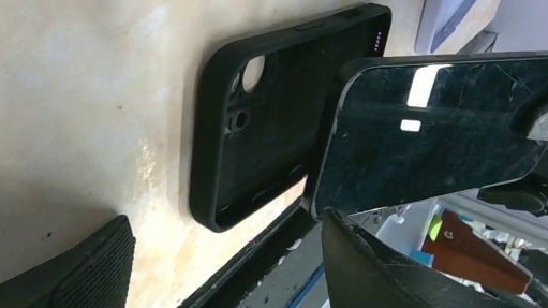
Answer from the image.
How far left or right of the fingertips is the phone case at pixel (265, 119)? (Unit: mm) Right by 15 mm.
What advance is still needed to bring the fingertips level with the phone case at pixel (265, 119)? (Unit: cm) 5.8 cm.
